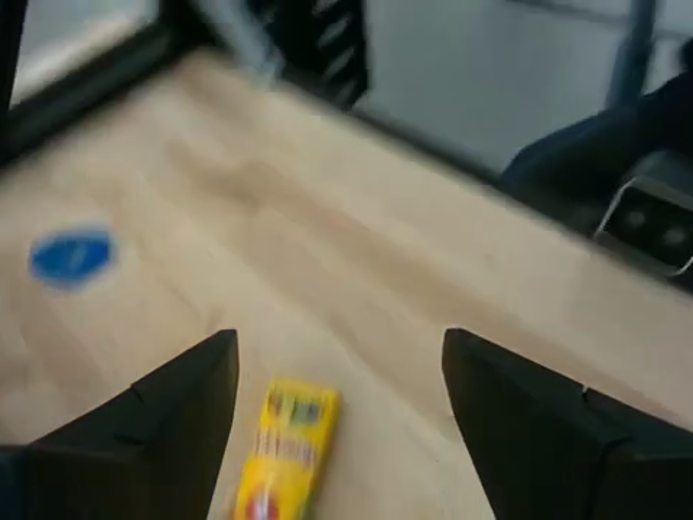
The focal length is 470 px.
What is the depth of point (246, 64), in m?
0.431
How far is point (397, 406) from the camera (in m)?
0.232
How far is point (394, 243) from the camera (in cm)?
29.0
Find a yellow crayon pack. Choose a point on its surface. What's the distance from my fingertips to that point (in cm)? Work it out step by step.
Where the fingertips would meet: at (345, 346), depth ≈ 11.0 cm
Yellow crayon pack: at (283, 467), depth ≈ 20.4 cm
Ahead = object depth - fingertip depth = 20.4 - 11.0 = 9.4 cm
Right of the fingertips ≈ -1.8 cm
Down from the fingertips ≈ 7.0 cm
Distance = √(ahead² + right² + down²) = √(9.4² + (-1.8)² + 7.0²) = 11.9 cm
